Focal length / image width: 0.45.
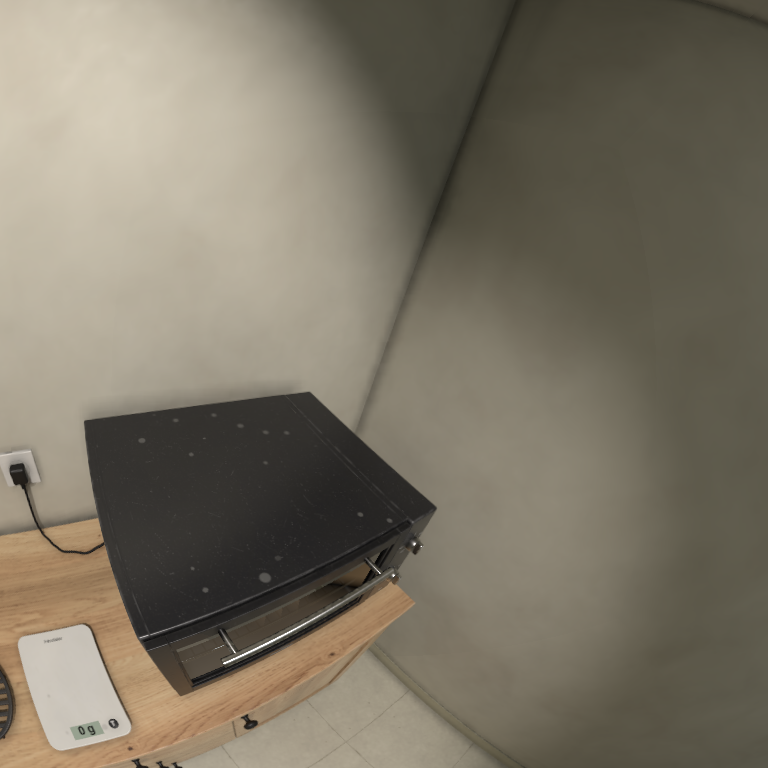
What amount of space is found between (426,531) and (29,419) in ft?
3.38

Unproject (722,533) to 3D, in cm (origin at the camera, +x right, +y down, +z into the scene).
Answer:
(70.8, 31.3, 42.8)

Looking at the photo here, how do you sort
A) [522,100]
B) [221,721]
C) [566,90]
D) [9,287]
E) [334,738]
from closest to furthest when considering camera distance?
1. [9,287]
2. [221,721]
3. [566,90]
4. [522,100]
5. [334,738]

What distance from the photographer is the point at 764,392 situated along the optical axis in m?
0.37

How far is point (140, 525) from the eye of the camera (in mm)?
349

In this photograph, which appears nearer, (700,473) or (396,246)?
(700,473)

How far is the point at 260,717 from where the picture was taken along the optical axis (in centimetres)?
61.9

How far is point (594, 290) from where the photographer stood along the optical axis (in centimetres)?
61.2

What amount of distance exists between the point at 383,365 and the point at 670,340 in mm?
761

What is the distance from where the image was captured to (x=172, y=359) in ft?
1.88

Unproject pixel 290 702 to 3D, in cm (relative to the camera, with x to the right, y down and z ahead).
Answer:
(-29.2, 99.5, 73.1)

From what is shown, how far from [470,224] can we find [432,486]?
70.9cm

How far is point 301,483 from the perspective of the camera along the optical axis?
544mm

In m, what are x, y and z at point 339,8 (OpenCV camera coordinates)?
(-0.082, -0.696, 0.366)

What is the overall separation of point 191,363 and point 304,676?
0.64m

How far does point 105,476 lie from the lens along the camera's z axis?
38.2 centimetres

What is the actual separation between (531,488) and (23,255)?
3.555ft

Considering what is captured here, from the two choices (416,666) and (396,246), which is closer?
(396,246)

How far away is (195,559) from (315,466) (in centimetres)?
28.0

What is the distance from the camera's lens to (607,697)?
55.5 cm

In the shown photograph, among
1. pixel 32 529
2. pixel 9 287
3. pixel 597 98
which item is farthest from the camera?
pixel 597 98

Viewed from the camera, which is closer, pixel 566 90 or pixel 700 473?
pixel 700 473

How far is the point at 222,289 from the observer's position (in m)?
0.58
